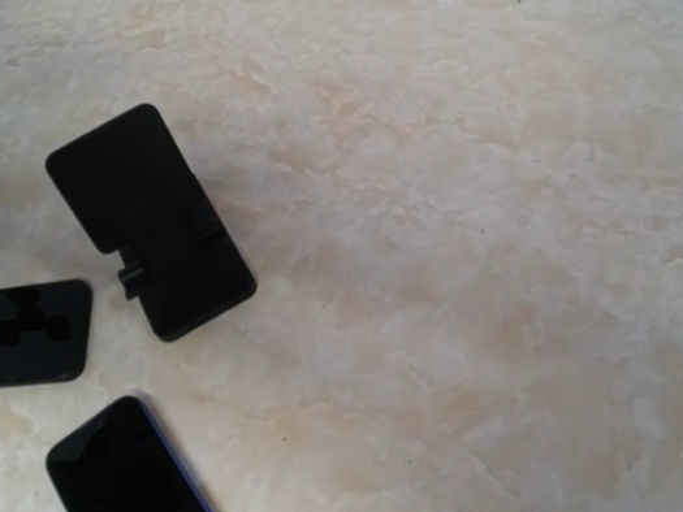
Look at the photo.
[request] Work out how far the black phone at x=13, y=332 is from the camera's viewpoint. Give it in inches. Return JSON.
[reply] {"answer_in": 16.4}
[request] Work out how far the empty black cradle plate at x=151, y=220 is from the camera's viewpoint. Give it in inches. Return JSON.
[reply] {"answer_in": 14.6}
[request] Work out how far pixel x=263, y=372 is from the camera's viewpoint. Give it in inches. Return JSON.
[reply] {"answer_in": 15.1}
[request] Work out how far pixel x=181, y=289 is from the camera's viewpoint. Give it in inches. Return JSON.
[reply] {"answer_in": 16.2}
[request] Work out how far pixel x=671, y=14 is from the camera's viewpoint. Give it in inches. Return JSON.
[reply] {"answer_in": 19.0}
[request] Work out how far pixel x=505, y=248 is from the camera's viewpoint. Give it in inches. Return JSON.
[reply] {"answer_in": 15.8}
